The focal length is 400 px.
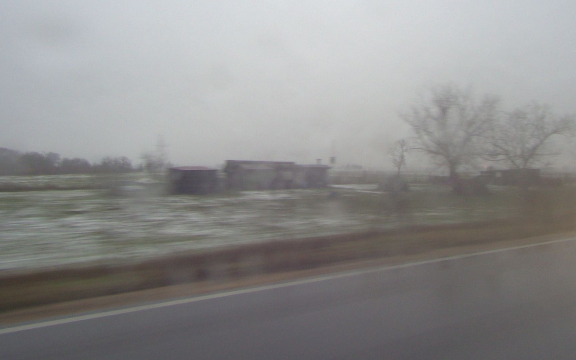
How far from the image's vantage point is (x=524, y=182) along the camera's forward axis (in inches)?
623

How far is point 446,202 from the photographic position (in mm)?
25938

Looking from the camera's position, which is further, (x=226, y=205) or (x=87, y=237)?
(x=226, y=205)

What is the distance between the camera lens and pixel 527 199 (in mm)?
15882

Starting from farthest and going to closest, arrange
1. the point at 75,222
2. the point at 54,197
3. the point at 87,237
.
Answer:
the point at 54,197
the point at 75,222
the point at 87,237

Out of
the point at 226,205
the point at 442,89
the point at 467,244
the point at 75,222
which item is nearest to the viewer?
the point at 467,244

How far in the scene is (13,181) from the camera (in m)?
38.6

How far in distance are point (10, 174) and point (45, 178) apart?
2919 mm

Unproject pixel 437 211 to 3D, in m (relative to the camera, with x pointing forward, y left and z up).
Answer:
(21.57, -8.03, -1.61)

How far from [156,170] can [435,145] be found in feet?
85.5

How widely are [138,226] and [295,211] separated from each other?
8.43m

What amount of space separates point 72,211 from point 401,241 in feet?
57.2

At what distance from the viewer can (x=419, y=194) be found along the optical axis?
3177 centimetres

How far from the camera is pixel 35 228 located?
15213mm

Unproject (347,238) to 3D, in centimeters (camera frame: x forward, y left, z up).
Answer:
(1125, -168, -157)

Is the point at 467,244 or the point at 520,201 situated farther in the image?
the point at 520,201

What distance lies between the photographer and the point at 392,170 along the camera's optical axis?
488 inches

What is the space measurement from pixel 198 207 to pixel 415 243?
51.7ft

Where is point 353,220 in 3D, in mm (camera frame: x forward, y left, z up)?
(17225, -2795, -1681)

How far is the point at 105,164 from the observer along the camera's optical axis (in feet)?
75.0

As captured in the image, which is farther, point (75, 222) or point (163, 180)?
point (163, 180)

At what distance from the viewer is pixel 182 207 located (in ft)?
74.5

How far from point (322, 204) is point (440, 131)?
1709 cm
